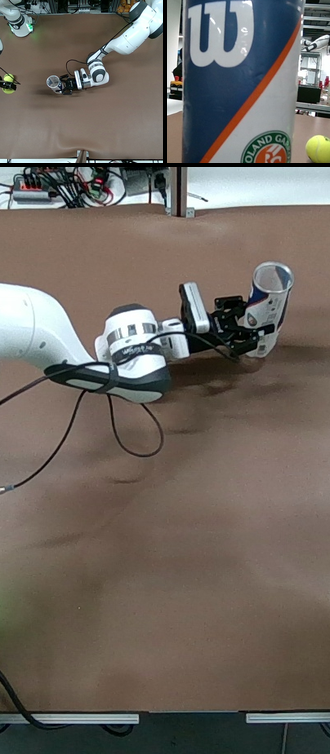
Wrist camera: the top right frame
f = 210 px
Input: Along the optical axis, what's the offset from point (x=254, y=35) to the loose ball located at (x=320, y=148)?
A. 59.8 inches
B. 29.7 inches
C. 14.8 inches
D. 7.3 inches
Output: C
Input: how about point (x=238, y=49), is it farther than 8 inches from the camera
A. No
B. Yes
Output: A
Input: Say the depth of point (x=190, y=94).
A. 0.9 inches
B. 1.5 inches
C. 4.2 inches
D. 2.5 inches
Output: C
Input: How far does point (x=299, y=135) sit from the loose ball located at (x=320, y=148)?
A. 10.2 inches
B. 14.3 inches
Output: A
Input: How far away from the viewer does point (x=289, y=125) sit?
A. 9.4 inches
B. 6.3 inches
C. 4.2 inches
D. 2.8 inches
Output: C
